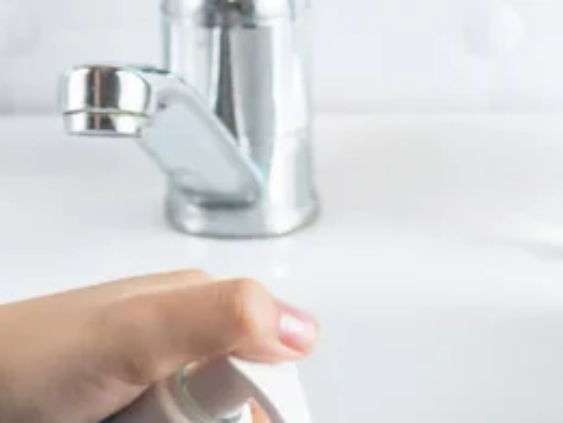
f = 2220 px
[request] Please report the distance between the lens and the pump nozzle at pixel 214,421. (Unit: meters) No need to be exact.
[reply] 0.64m.
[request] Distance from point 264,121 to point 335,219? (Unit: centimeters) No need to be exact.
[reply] 7cm.
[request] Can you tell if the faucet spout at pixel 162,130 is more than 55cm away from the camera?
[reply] Yes.
